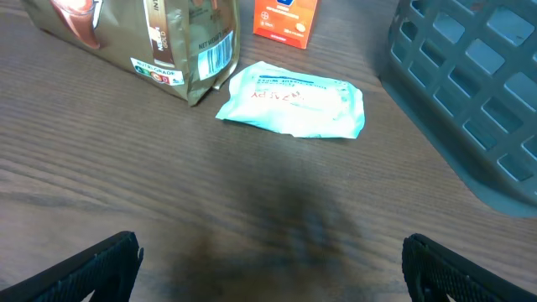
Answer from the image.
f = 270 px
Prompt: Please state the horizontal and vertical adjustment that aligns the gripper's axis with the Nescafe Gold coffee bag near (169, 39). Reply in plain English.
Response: To center the Nescafe Gold coffee bag near (169, 39) on the tool axis, the gripper moves 7.4 cm to the left and 5.9 cm up.

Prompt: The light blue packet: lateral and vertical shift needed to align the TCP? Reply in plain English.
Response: In the plane normal to the approach direction, the tool must move to align with the light blue packet by 2.6 cm to the right and 0.5 cm up.

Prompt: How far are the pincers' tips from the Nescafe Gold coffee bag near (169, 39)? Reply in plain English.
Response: The straight-line distance between the gripper tips and the Nescafe Gold coffee bag is 17.2 cm.

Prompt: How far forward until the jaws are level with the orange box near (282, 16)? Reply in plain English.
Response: Only counting the approach direction, the orange box is forward of the fingertip plane by 26.7 cm.

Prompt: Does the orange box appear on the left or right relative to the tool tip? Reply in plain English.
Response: Measured against the claw, the orange box lies right.

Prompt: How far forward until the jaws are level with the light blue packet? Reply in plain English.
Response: Along the gripper's pointing direction, the light blue packet lies ahead of the fingertips by 15.7 cm.

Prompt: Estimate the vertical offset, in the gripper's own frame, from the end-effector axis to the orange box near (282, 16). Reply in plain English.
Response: The gripper's vertical error to the orange box near (282, 16), expressed in its own frame, is 7.5 cm up.

